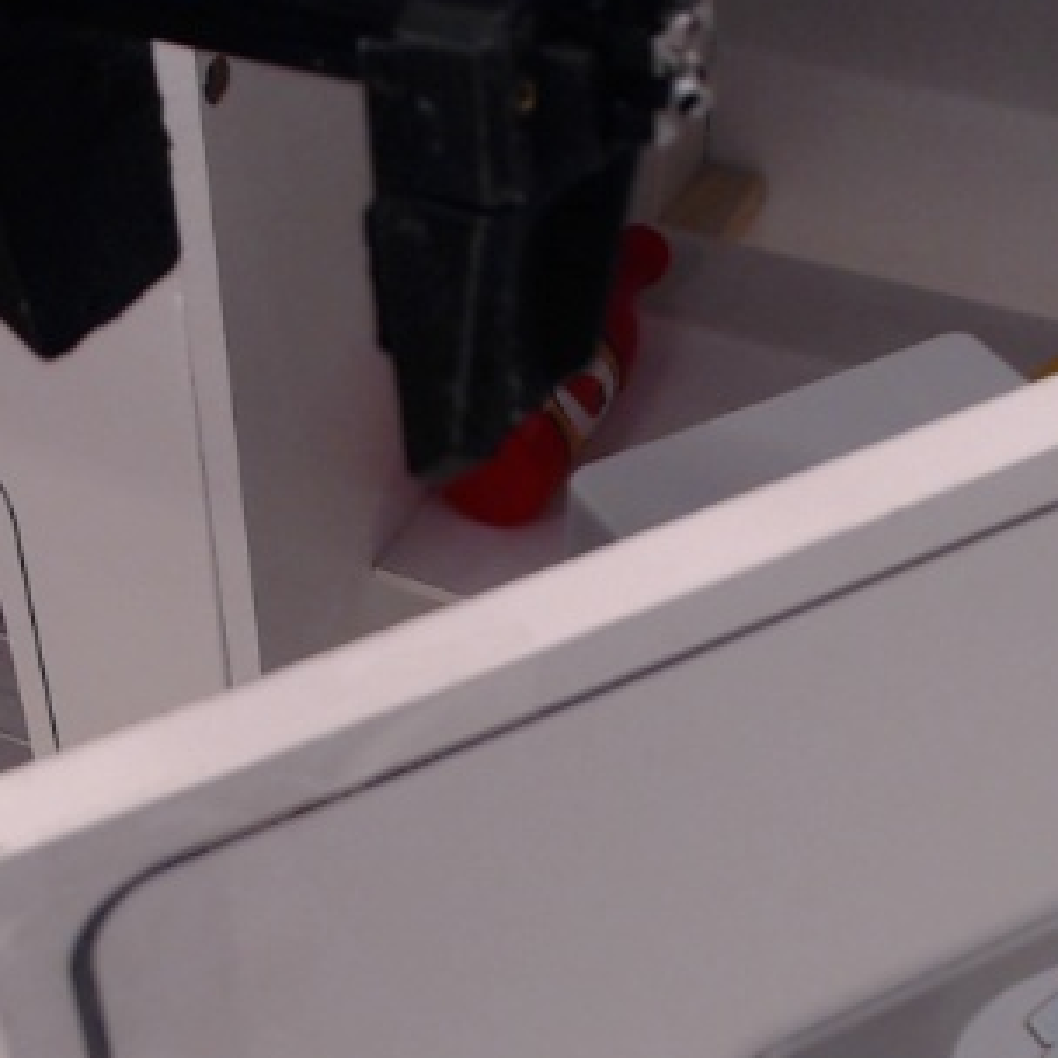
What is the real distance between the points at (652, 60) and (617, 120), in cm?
0.6
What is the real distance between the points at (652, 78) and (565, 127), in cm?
0.9
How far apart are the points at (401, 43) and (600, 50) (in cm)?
1.7
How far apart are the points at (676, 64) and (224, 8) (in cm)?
4.7
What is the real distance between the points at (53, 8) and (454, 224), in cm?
5.8
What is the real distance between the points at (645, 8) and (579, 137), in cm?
1.6
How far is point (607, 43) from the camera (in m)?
0.179
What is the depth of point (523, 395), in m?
0.220
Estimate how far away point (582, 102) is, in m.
0.184
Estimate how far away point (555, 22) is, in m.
0.181
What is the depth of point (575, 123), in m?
0.186
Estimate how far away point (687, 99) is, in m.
0.188
